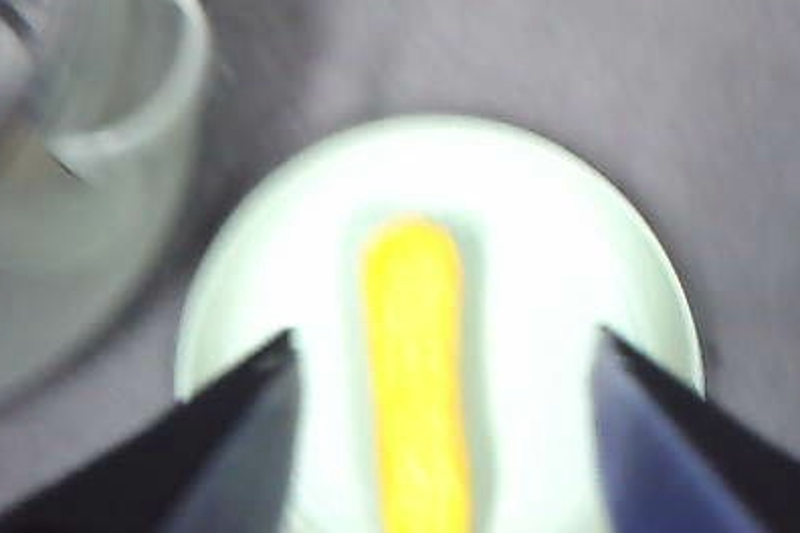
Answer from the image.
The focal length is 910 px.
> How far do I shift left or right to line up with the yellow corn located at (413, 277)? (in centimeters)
Left: 1.3 centimeters
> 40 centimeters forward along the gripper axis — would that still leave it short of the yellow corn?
No
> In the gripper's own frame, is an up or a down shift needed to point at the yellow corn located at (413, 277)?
Down
